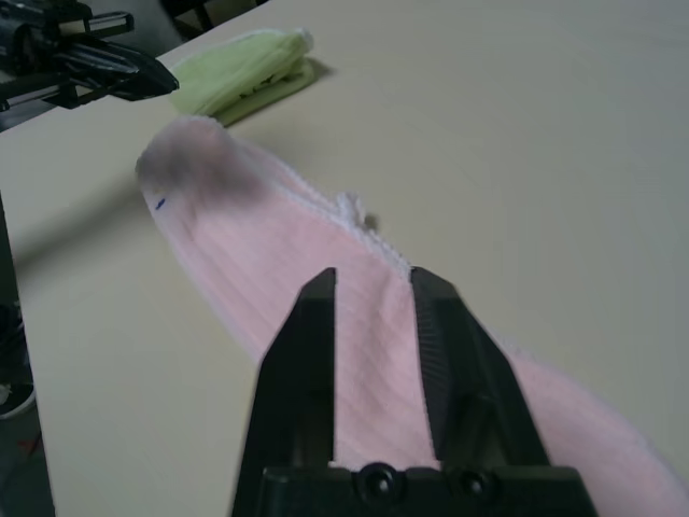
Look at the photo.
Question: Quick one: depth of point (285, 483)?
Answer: 6.2 cm

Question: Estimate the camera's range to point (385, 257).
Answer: 29.3 cm

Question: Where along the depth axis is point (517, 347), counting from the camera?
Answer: 23.1 cm

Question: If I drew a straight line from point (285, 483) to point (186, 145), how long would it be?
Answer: 41.7 cm

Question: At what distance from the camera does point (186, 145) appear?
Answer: 42.5 cm

